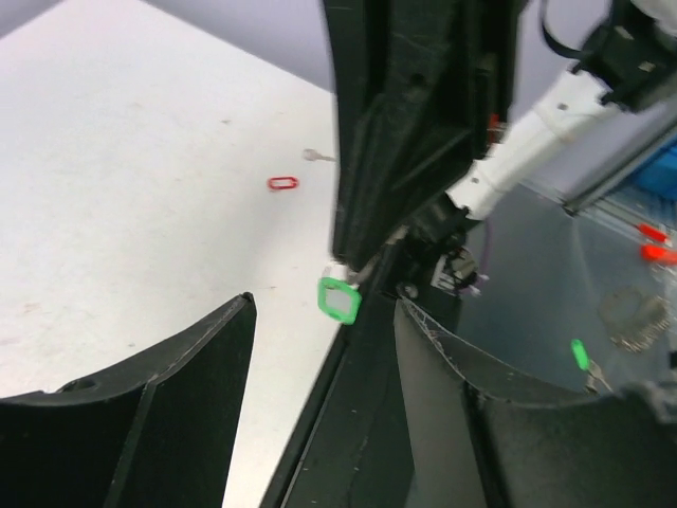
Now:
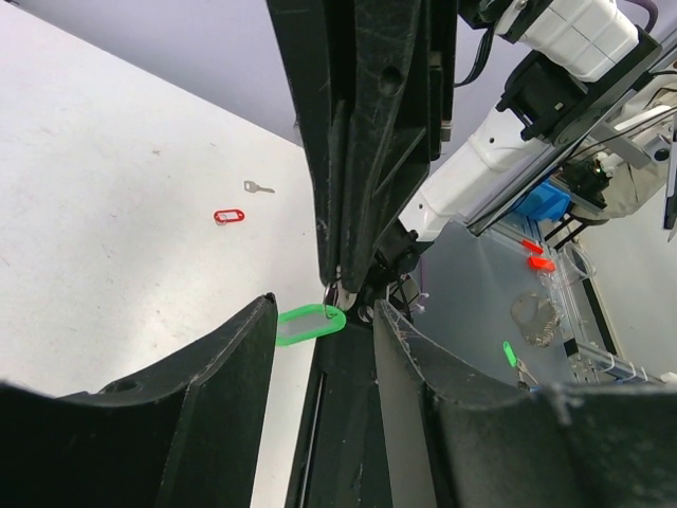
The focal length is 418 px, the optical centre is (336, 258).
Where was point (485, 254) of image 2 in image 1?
[579, 238]
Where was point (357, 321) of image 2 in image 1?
[395, 296]
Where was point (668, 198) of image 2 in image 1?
out of view
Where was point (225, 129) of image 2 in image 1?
[296, 97]
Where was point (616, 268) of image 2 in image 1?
out of view
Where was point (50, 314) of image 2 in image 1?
[114, 261]
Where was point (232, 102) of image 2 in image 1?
[309, 69]
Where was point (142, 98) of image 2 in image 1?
[222, 71]
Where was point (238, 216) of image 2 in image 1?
[292, 183]
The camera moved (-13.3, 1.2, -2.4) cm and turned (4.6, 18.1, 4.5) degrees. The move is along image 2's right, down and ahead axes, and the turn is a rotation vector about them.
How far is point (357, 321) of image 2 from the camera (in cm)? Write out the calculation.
In image 1: (395, 296)
Lens distortion: small
With the camera's turn undone = (395, 296) rotated by (-4.6, -18.1, -4.5) degrees = (266, 331)
Parallax in x = 266 - 357 = -91 px
Pixels from centre = 266 - 336 = -70 px
Depth = (focal length * move right - pixels from centre * move ahead) / parallax = (418 * (-13.3) - (-70) * (-2.4)) / (-91) = (-5559.4 - 168) / (-91) = -5727.4 / (-91) = 62.9 cm
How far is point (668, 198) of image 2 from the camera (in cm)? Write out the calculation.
In image 1: out of view, so can't triangulate
Estimated depth ~ 61.3 cm
